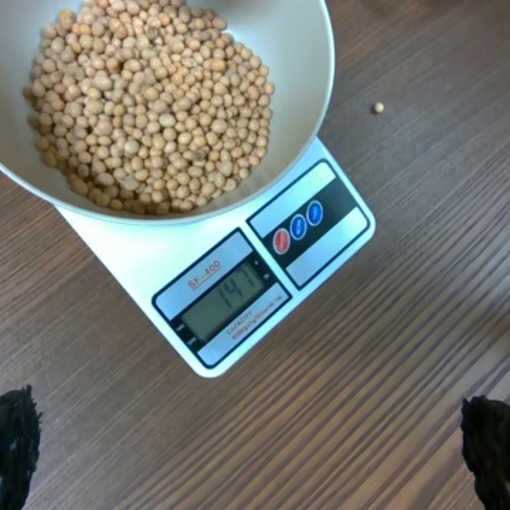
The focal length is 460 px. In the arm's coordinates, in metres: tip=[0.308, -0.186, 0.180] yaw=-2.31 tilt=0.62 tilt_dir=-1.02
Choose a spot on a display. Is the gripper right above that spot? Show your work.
Display: pixel (211, 312)
Where the gripper would land: (200, 355)
Offset right in the picture ≈ 0.006 m
Offset up in the picture ≈ 0.026 m
Picture right, in the arm's axes = (cos(yaw), sin(yaw)) = (cos(-2.31), sin(-2.31)) = (-0.674, -0.739)
Picture up, in the arm's axes = (-sin(yaw), cos(yaw)) = (0.739, -0.674)
Move = offset right × picture right + offset up × picture up = 0.006 × (-0.674, -0.739) + 0.026 × (0.739, -0.674) = (0.015, -0.022) m
Goal = tip + move = (0.308, -0.186) + (0.015, -0.022) = (0.323, -0.208) m
Length of the move = √(0.015² + (-0.022)²) = 0.027 m
Lined up (within 0.02 m)? 0.027 ≥ 0.02, so no
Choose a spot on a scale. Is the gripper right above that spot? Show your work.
Scale: pixel (218, 275)
Where the gripper would land: (200, 355)
Offset right in the picture ≈ 0.010 m
Offset up in the picture ≈ 0.047 m
Picture right, in the arm's axes = (cos(yaw), sin(yaw)) = (cos(-2.31), sin(-2.31)) = (-0.674, -0.739)
Picture up, in the arm's axes = (-sin(yaw), cos(yaw)) = (0.739, -0.674)
Move = offset right × picture right + offset up × picture up = 0.010 × (-0.674, -0.739) + 0.047 × (0.739, -0.674) = (0.028, -0.039) m
Goal = tip + move = (0.308, -0.186) + (0.028, -0.039) = (0.336, -0.225) m
Length of the move = √(0.028² + (-0.039)²) = 0.048 m
Lined up (within 0.02 m)? 0.048 ≥ 0.02, so no
